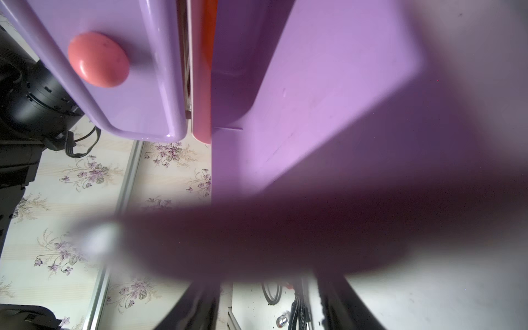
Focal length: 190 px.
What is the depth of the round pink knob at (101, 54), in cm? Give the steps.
Actual span ≈ 2.3 cm
Edges: (84, 80), (111, 40)
Span in pixels = sqrt((111 - 84)^2 + (80 - 40)^2) = 48 px
Depth = focal length * actual span / span in pixels = 190 * 2.3 / 48 = 9.1 cm
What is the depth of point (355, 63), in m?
0.069
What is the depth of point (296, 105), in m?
0.111
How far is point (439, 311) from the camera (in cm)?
10.2
